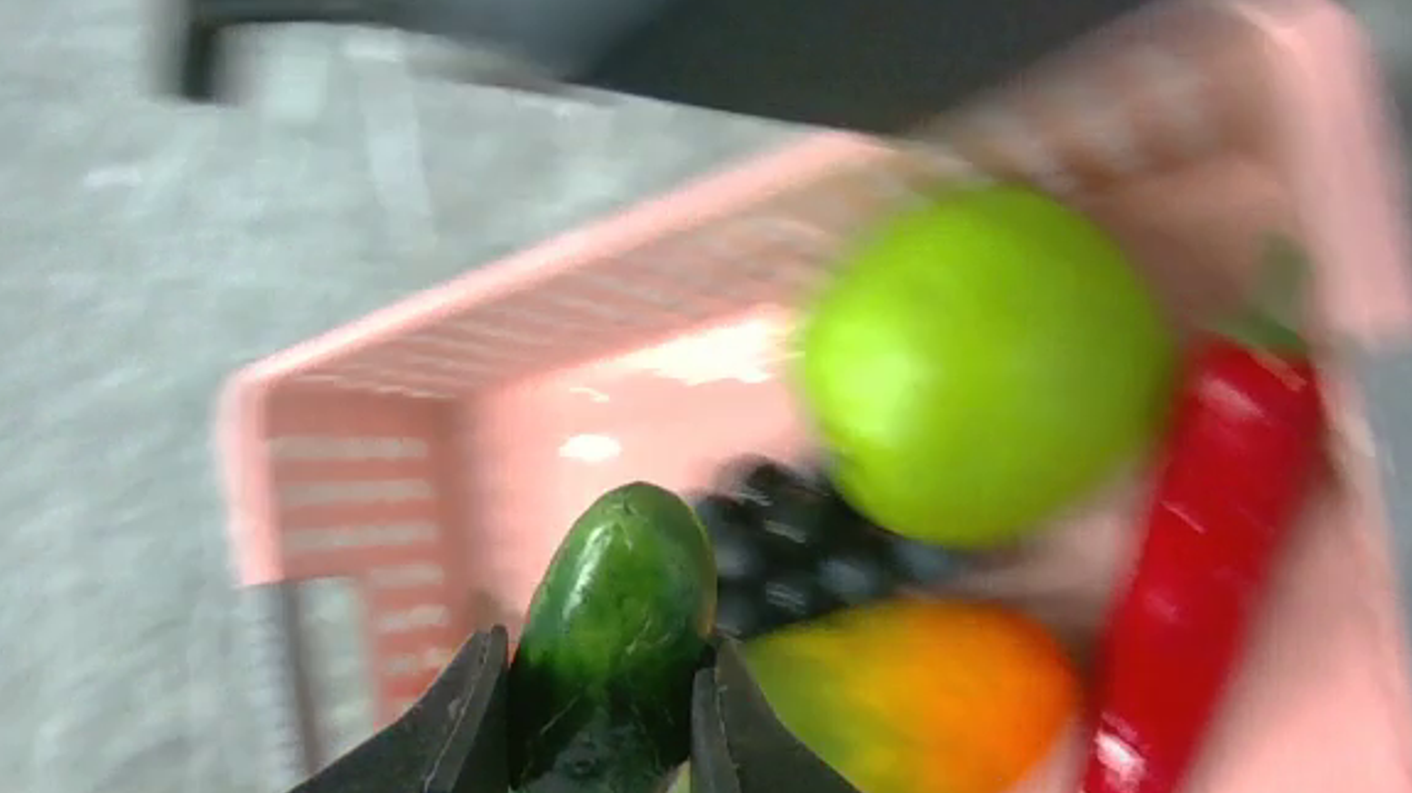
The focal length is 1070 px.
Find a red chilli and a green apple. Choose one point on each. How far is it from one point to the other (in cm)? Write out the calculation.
Red chilli: at (1246, 433), depth: about 21.2 cm
Green apple: at (985, 352), depth: about 20.9 cm
Difference across the image: about 5.6 cm
Depth difference = 21.2 - 20.9 = 0.3 cm
Distance = sqrt(difference across the image^2 + depth difference^2) = sqrt(5.6^2 + 0.3^2) = 5.6 cm
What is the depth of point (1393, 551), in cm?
17.0
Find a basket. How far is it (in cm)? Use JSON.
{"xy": [573, 376], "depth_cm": 35.8}
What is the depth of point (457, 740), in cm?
10.1
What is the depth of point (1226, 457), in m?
0.216
